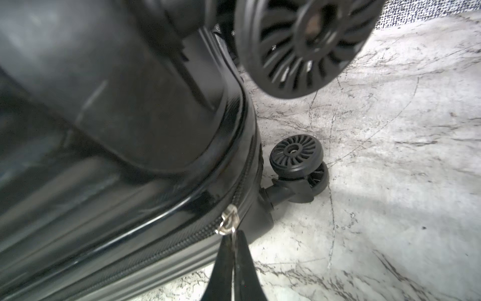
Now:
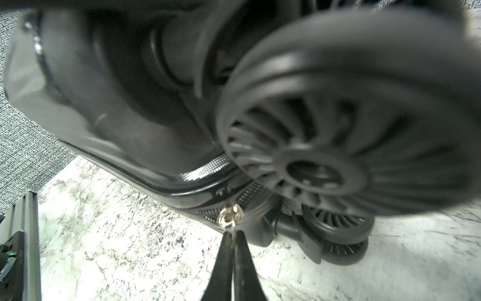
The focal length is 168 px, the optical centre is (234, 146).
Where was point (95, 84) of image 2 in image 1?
moved
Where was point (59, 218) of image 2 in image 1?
out of view
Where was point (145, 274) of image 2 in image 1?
out of view
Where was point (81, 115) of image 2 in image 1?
moved
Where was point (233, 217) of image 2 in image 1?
moved
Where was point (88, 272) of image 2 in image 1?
out of view
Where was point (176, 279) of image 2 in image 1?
out of view
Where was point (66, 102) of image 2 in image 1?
moved
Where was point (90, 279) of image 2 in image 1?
out of view
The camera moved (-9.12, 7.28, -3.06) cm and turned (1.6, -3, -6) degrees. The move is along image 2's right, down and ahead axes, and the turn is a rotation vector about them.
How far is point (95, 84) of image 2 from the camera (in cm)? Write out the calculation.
Match in image 1: it moved, so can't triangulate
Depth ≈ 5.3 cm
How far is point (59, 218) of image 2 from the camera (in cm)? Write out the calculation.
Match in image 1: out of view, so can't triangulate
Depth ≈ 38.4 cm
